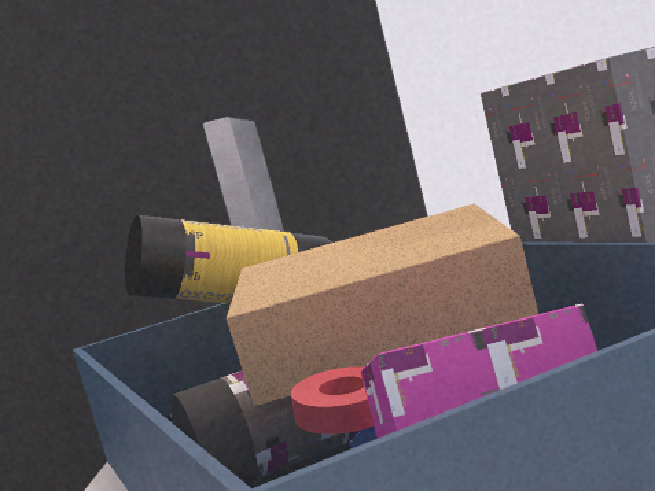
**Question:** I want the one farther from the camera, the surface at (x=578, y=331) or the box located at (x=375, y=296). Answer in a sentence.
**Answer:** The box located at (x=375, y=296) is more distant.

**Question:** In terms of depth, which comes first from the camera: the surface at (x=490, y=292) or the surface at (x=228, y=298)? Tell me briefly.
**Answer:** Closer: the surface at (x=490, y=292)

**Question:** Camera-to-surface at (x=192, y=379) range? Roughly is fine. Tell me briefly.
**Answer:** 984 mm, roughly.

